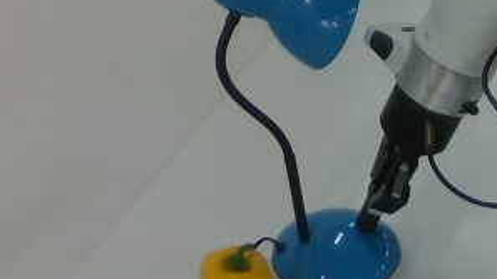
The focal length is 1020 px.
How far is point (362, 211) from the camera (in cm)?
107.6
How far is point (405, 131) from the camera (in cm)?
98.4
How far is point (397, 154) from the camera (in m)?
1.003
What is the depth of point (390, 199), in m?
0.999
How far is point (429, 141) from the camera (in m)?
0.987
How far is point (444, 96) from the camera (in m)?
0.948
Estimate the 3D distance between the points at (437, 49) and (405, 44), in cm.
4.3
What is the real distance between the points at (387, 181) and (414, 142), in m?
0.060
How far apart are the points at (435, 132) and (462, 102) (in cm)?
4.3
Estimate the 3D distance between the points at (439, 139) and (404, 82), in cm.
6.8
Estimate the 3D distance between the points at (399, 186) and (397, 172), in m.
0.014
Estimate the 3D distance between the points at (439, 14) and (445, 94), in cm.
7.5
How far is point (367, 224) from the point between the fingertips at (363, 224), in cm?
1.6
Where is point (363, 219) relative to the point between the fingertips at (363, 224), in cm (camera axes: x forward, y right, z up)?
-2.2, 0.0, 0.6
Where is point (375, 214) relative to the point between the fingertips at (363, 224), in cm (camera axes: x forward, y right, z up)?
-2.6, 1.3, 1.2
